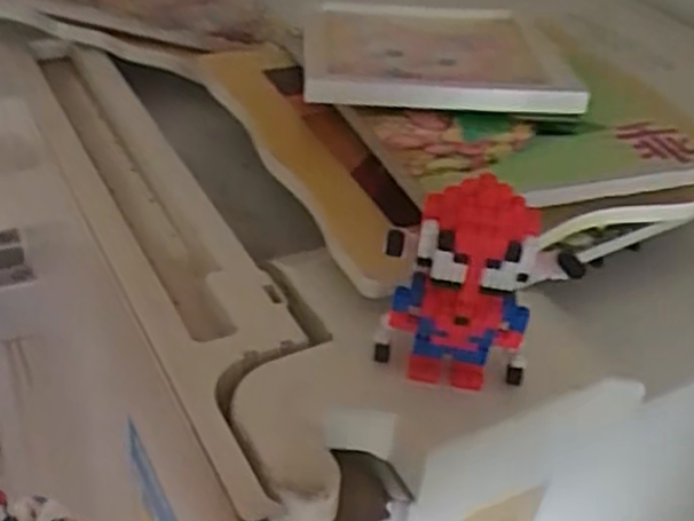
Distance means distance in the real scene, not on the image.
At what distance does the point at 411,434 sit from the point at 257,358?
0.276 ft

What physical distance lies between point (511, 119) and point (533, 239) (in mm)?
173

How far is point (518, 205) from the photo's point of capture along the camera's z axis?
0.345 metres

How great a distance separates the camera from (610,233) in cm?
49.3

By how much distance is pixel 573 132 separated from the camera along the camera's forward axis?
0.491 meters

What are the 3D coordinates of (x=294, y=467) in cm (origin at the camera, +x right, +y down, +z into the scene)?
(-2.3, 9.0, 35.5)

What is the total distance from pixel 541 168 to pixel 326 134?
0.459 ft

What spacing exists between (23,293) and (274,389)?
55.7 cm

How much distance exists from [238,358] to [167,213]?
160 mm

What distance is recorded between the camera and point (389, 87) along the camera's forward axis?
486 mm

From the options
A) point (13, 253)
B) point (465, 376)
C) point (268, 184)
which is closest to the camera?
point (465, 376)

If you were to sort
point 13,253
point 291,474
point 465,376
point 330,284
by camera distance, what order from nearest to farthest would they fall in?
1. point 291,474
2. point 465,376
3. point 330,284
4. point 13,253

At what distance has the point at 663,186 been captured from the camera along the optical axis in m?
0.468

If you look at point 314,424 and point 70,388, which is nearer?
point 314,424

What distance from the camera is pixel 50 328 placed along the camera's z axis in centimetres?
87.0

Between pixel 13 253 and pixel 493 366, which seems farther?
pixel 13 253

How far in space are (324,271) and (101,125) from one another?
281mm

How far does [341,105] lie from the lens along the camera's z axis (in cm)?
50.5

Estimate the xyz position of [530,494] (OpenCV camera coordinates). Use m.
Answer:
(0.097, 0.123, 0.436)

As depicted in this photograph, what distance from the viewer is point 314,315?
0.441 meters

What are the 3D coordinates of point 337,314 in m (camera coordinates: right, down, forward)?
(-0.005, 0.028, 0.432)

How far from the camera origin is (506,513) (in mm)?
438

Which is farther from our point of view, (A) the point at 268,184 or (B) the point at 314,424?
(A) the point at 268,184
